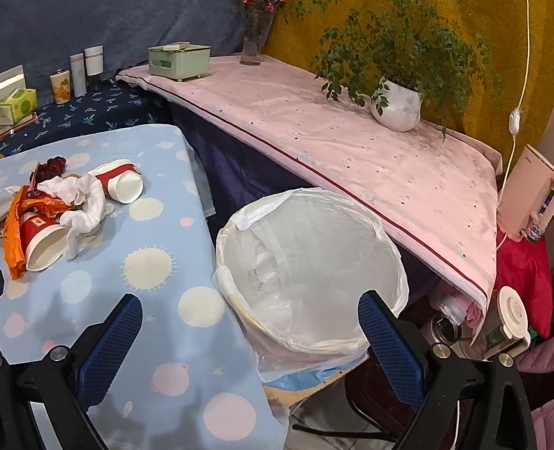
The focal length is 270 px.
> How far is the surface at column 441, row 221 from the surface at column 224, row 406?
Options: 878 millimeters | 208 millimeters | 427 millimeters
427 millimeters
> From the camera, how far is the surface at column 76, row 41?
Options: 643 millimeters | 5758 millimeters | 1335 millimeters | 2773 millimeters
643 millimeters
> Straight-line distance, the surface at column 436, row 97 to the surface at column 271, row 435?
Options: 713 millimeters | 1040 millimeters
713 millimeters
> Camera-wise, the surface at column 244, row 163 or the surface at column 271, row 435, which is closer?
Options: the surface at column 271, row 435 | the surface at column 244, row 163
the surface at column 271, row 435
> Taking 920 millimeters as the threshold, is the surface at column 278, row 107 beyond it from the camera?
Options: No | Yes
No
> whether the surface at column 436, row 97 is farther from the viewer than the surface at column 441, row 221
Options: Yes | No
Yes
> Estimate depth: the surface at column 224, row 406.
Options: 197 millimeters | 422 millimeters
197 millimeters
